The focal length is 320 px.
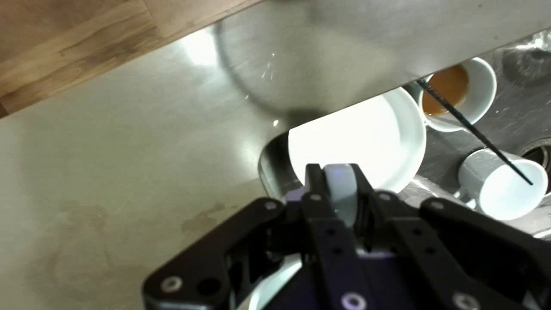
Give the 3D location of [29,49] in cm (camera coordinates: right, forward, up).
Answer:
(-87.8, 112.2, 37.9)

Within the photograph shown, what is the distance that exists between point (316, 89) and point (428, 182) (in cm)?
26.1

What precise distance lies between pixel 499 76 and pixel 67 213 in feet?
1.761

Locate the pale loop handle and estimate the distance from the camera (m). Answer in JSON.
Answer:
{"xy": [344, 197], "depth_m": 0.139}

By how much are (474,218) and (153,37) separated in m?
1.204

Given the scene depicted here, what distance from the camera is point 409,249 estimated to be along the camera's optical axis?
0.295ft

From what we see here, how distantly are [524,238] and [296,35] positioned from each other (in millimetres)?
181

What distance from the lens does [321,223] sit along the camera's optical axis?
0.103m

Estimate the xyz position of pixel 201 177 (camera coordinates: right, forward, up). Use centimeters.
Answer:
(-6.5, 26.8, -1.8)

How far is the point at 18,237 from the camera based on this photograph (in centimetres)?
29.1

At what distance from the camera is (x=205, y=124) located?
0.825ft

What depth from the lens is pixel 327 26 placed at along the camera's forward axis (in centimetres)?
22.4

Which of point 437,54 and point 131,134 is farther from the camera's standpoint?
point 131,134

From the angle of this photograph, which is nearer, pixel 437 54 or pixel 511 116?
pixel 437 54

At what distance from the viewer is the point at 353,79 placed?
0.238m

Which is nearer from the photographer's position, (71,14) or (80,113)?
(80,113)

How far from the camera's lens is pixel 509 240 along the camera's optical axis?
100 mm

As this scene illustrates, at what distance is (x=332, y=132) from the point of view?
14.78 inches
